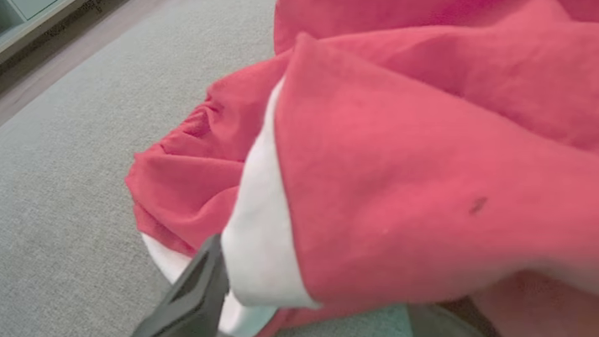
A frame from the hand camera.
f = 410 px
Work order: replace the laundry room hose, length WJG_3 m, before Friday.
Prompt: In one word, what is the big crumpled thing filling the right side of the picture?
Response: Fabric

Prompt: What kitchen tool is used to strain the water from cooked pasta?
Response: A colander

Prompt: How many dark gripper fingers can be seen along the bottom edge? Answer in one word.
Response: Two

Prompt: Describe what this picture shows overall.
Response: A crumpled piece of red cloth with white edging lies on a grey, textured surface. Dark gripper fingers reach in from the bottom edge, and part of a pale piece of furniture or container shows in the top left corner.

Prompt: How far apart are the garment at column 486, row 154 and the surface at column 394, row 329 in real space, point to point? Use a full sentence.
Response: As the crow flies, the garment at column 486, row 154 to the surface at column 394, row 329 is 0.065m.

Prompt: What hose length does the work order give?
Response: WJG_3 m

